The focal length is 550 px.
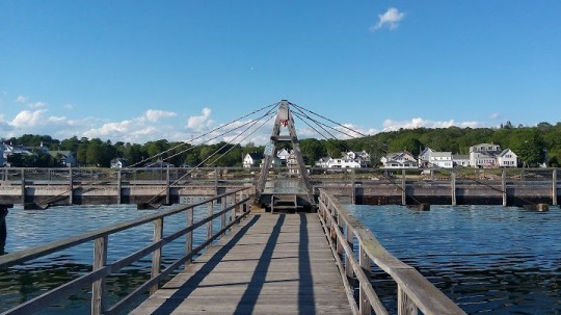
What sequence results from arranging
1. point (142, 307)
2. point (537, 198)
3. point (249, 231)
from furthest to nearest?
point (537, 198)
point (249, 231)
point (142, 307)

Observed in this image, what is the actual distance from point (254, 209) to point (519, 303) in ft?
35.3

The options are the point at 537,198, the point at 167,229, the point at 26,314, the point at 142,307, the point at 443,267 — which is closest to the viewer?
the point at 26,314

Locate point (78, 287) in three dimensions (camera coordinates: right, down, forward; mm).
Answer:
(-1735, 1115, 4755)

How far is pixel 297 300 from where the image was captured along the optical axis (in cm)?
689

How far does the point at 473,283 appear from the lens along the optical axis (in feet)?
52.1

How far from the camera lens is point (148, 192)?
22.7 metres

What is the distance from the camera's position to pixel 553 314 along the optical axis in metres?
12.9

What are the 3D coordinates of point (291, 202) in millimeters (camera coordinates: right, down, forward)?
(433, 1771, 21783)

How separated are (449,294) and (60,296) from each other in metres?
12.0

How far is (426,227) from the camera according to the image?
95.0 ft

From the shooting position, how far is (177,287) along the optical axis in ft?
25.3

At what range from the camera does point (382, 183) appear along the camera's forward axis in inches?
871

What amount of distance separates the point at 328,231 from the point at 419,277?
32.4 ft

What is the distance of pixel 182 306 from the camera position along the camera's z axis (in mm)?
6638

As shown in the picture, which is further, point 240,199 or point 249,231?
point 240,199

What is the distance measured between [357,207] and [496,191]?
84.1 ft

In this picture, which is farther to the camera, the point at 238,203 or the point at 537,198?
the point at 537,198

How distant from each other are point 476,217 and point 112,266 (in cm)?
3279

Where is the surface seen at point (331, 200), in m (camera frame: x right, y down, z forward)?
(1.05, 0.87, 11.25)

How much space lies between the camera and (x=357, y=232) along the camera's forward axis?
5.84 metres

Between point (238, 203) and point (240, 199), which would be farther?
point (240, 199)

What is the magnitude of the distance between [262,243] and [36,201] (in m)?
14.3
